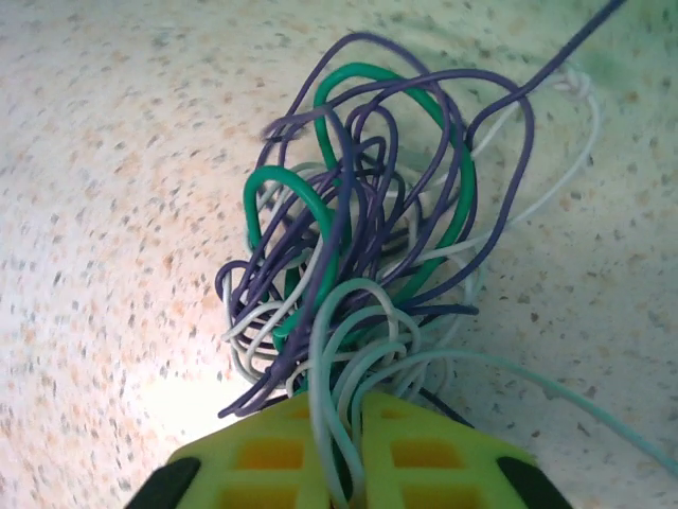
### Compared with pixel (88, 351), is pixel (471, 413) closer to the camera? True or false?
True.

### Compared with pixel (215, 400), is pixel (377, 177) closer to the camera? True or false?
True.

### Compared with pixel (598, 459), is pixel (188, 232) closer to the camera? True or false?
False.

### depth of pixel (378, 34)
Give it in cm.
12.7 cm.

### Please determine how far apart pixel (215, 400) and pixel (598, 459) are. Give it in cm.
11.2 cm.

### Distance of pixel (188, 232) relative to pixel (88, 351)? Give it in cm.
5.7 cm.

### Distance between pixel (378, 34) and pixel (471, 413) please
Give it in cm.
11.6 cm.

